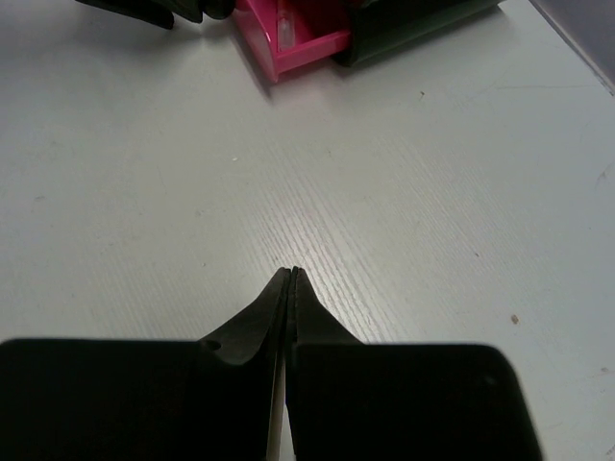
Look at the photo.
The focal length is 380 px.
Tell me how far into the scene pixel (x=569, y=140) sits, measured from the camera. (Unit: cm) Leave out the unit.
33.7
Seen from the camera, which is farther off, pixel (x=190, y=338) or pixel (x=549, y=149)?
pixel (x=549, y=149)
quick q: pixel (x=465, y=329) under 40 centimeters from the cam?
yes
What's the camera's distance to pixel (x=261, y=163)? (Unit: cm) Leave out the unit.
30.9
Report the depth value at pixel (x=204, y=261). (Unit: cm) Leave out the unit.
28.1
